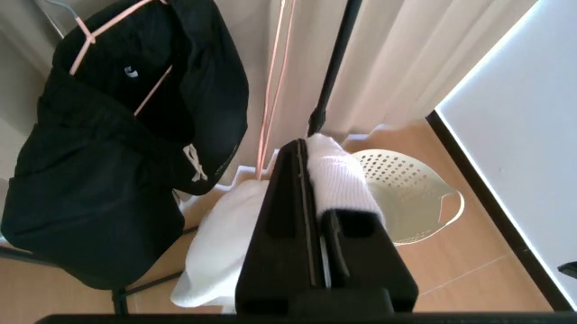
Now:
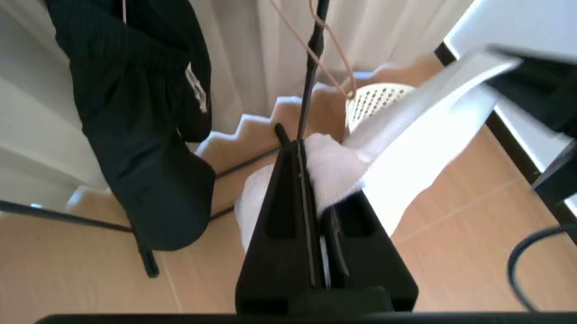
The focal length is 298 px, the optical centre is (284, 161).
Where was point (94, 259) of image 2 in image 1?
[61, 304]
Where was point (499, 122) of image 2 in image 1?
[490, 197]
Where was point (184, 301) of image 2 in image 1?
out of view
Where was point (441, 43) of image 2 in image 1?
[432, 111]
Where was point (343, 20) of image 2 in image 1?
[345, 89]
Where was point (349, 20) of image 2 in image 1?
[350, 89]
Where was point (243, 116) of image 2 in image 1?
[239, 168]
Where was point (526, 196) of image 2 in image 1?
[516, 273]
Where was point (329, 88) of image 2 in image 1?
hidden
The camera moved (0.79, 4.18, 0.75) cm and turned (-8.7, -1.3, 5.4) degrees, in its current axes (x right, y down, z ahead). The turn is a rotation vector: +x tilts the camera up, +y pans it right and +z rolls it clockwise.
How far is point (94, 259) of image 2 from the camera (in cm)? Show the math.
Same point in image 1: (61, 304)
Lens distortion: small
With the camera's turn undone = (61, 304) rotated by (8.7, 1.3, -5.4) degrees = (96, 268)
Disparity in y = 268 − 259 = 9 px, too small to triangulate
Depth ≈ 123.7 cm
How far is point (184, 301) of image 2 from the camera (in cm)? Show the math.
Same point in image 1: out of view, so can't triangulate
Depth ≈ 118.6 cm
